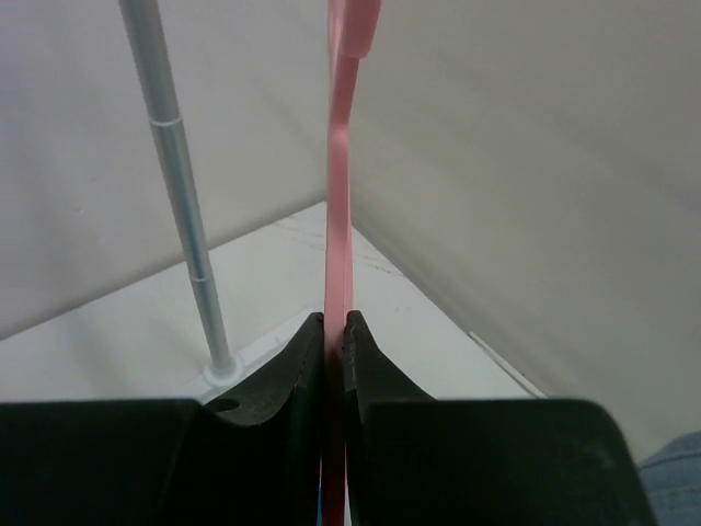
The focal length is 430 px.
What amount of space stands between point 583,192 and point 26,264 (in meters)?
0.726

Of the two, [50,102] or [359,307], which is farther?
[359,307]

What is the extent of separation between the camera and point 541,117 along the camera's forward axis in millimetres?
499

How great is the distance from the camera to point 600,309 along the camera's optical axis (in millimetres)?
556

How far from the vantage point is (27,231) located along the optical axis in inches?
21.94

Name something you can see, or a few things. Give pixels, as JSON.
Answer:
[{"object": "hanger", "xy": [341, 208]}]

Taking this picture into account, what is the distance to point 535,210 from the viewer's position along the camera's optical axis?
56.5 cm

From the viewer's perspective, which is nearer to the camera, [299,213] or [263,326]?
[263,326]

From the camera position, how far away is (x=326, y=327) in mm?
131

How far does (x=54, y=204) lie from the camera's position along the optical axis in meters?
0.555

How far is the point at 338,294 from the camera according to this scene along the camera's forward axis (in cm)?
14.1

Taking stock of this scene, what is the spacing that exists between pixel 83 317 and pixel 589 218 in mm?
727

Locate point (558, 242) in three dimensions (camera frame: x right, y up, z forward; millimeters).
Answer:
(267, 30, 559)

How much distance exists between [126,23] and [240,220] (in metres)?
0.572

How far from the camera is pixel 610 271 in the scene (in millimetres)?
520

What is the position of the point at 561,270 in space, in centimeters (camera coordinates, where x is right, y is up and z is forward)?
(27.9, -0.5, 57.6)

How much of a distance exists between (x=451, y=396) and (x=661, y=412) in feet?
0.880

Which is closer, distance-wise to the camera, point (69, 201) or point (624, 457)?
point (624, 457)
